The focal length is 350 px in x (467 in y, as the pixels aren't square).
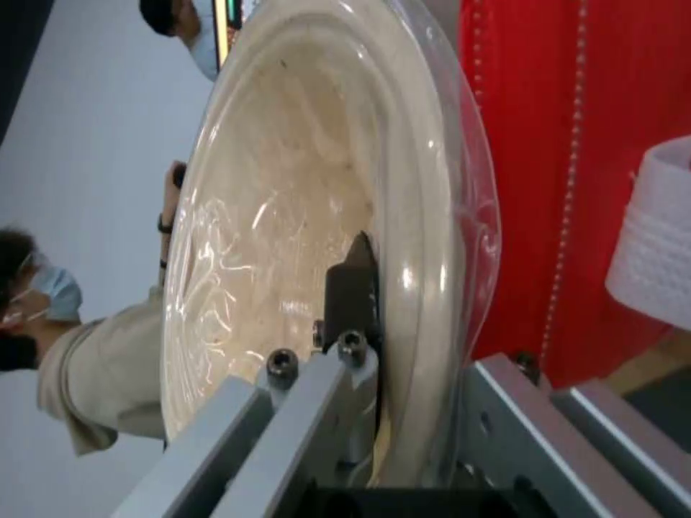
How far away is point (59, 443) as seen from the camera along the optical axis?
2.34 metres

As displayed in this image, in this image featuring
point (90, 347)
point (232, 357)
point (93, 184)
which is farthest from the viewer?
point (93, 184)

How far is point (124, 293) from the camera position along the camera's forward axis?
9.182 ft

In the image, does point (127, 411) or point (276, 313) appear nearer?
point (276, 313)

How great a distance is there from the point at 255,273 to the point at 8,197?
3.83 meters

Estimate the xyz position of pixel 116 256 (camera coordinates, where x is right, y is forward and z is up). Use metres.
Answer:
(-1.904, 2.886, 0.017)

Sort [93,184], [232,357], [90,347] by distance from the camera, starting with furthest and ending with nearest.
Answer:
[93,184], [90,347], [232,357]

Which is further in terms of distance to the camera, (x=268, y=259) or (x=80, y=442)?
(x=80, y=442)

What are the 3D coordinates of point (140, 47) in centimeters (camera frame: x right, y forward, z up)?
(-206.3, 348.6, 159.4)

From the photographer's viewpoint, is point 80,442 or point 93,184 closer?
point 80,442

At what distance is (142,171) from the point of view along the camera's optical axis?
123.99 inches

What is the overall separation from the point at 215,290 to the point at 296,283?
53 millimetres

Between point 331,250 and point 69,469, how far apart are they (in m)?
3.00

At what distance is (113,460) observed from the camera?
236.0 cm

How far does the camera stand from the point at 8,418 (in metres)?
2.31

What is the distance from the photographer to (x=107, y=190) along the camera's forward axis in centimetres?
303.6

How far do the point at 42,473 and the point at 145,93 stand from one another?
8.232 feet

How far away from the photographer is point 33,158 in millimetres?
2985

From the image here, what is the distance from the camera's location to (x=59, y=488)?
7.404ft

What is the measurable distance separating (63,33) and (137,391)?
12.722 ft

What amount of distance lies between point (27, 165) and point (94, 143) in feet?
1.70

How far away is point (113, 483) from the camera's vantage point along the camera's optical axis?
7.608 ft

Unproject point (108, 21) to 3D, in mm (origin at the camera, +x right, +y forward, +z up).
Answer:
(-2397, 3494, 1800)
